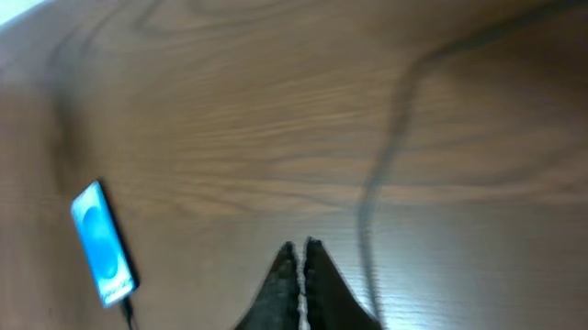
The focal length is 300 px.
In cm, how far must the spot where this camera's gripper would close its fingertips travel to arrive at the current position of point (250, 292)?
23.9

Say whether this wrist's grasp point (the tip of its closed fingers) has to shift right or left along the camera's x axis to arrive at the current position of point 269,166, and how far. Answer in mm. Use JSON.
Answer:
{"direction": "left", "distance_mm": 21}

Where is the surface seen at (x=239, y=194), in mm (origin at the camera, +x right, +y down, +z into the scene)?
(-55, 33, 314)

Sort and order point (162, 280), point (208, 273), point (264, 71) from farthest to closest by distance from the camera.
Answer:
point (162, 280), point (208, 273), point (264, 71)

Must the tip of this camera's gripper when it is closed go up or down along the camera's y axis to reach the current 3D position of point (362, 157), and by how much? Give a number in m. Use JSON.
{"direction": "up", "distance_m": 0.041}

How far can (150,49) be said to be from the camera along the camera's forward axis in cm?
37.2

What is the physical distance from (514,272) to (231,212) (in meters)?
0.25

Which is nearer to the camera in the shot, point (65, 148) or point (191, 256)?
point (191, 256)

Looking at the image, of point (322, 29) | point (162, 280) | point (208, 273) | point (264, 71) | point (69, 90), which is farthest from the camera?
point (69, 90)

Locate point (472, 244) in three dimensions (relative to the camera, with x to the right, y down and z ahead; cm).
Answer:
(13.8, 6.2, 22.6)

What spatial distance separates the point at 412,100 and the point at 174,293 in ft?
1.10

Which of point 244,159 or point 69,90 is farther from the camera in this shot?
point 69,90

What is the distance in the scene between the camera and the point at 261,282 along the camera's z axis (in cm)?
30.2

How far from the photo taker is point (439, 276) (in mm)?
235

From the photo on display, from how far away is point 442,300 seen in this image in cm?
23.4

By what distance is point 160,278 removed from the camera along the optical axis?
362mm

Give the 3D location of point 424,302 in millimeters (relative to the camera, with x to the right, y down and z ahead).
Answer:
(108, 113, 239)

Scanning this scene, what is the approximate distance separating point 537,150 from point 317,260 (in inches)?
8.48

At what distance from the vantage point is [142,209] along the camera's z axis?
0.38 m

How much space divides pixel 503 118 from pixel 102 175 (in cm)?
46.3

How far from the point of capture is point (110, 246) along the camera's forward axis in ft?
1.27

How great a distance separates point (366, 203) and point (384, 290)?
2.96 inches

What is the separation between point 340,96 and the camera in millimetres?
270

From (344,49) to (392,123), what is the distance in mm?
81

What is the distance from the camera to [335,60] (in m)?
0.27

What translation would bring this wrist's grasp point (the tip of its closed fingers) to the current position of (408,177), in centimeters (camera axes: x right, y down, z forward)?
(9.7, -2.4, 15.1)

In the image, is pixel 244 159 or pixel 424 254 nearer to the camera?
pixel 424 254
